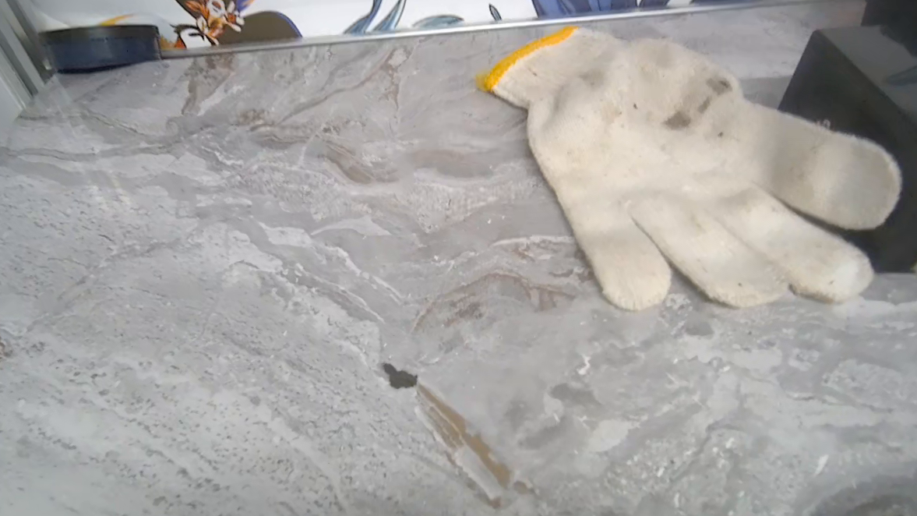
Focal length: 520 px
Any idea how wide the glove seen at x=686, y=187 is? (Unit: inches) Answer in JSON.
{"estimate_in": 7.3}
